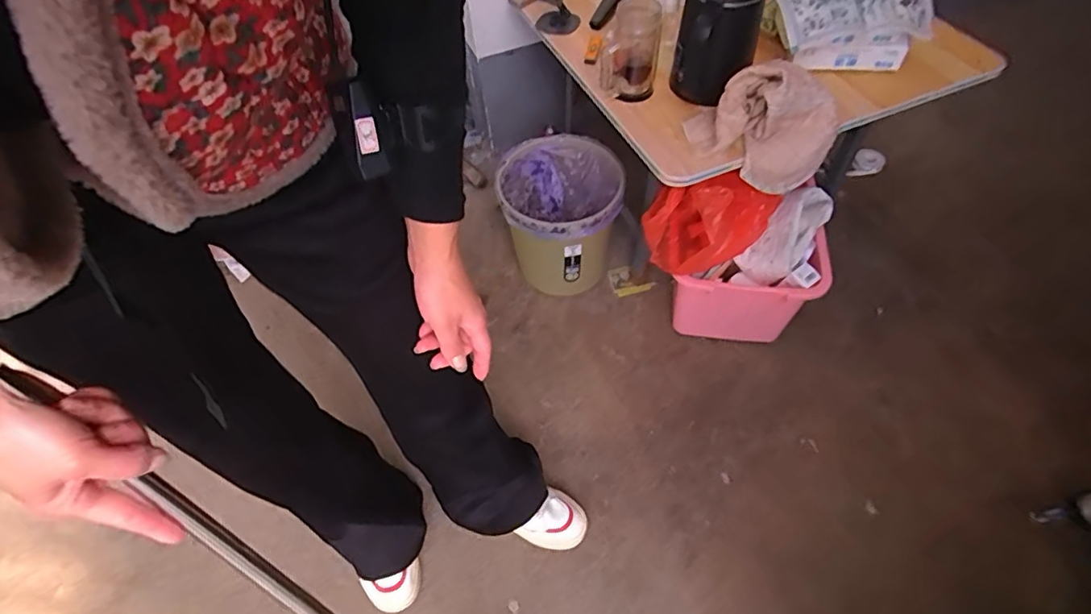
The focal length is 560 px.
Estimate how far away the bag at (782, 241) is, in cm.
107.2
